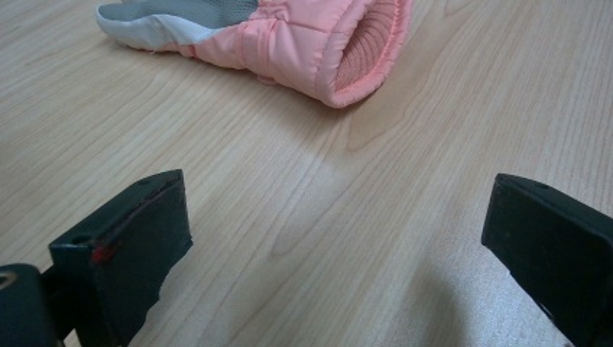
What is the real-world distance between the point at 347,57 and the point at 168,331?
141 millimetres

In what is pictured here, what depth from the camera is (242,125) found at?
161 mm

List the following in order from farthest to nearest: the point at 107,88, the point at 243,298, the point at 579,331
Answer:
1. the point at 107,88
2. the point at 243,298
3. the point at 579,331

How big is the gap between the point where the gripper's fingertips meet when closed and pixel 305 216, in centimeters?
2.0

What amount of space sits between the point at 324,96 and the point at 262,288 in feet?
0.28

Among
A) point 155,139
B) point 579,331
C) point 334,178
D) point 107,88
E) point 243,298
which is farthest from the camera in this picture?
point 107,88

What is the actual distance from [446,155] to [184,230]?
11.2 centimetres

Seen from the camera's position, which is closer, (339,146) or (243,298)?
(243,298)

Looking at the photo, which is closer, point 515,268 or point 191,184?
point 515,268

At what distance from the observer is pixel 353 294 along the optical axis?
4.31 inches

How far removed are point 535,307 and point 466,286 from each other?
0.85 inches

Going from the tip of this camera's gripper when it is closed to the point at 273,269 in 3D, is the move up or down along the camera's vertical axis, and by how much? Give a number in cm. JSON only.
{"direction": "down", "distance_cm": 2.8}

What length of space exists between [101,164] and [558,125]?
0.22 meters

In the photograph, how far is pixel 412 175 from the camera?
5.33 inches

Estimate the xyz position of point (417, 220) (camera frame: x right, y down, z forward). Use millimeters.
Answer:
(43, 18, 123)

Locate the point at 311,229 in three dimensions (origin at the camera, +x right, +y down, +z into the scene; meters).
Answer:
(0.002, 0.022, 0.125)

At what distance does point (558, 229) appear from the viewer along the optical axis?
6.6cm

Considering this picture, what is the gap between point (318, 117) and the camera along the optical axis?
159mm

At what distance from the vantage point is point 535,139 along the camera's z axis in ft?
0.46

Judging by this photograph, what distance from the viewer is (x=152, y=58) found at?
20.3 centimetres

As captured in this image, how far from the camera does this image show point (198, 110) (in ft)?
0.56

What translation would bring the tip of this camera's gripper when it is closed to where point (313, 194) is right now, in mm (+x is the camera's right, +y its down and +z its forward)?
(-7, 1, 21)

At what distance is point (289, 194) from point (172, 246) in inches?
2.39

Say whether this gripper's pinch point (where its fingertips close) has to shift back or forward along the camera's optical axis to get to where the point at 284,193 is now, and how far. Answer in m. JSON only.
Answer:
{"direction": "forward", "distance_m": 0.022}

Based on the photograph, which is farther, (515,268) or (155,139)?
(155,139)

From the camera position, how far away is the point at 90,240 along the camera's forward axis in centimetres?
5.7

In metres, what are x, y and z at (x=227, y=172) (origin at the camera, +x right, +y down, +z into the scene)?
(-0.036, -0.001, 0.145)
